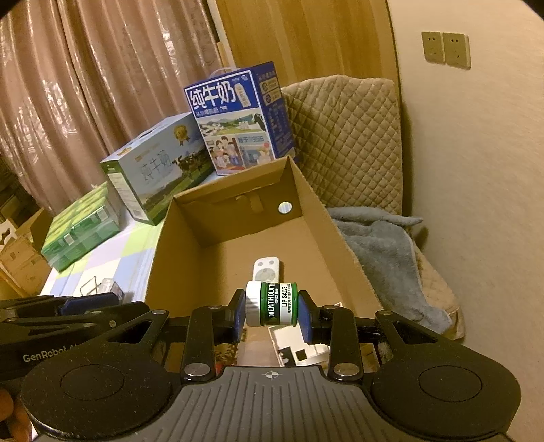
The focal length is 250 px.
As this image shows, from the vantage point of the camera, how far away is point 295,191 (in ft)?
1.487

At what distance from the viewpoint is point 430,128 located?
61.2 centimetres

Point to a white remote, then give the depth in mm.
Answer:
(267,267), 395 mm

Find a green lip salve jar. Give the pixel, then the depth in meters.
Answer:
[272, 303], 0.130 meters

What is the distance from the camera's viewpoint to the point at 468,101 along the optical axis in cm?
41.4

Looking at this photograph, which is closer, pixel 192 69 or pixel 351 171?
pixel 351 171

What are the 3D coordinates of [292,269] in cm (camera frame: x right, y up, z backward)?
(3.3, -5.4, -40.0)

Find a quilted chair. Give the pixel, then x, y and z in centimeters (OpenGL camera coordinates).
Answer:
(347, 136), at (21.9, 28.9, -68.0)

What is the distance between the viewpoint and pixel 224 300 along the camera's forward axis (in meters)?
0.386

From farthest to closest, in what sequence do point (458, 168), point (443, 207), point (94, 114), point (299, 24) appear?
point (94, 114), point (443, 207), point (458, 168), point (299, 24)

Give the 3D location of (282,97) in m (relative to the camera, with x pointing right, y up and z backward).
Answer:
(0.025, 0.332, -0.549)

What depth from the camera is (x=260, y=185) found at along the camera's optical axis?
427mm

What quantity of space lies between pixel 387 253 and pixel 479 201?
0.309 meters

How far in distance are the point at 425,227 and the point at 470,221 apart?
0.259 metres

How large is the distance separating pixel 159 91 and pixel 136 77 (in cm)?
19.1

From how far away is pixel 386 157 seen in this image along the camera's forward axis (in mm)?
720

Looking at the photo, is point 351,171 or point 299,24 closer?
point 299,24

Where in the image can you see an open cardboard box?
(320, 210)

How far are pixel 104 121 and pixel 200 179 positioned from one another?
41.29 inches

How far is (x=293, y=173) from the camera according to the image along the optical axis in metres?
0.418

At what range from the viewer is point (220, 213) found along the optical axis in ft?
1.472
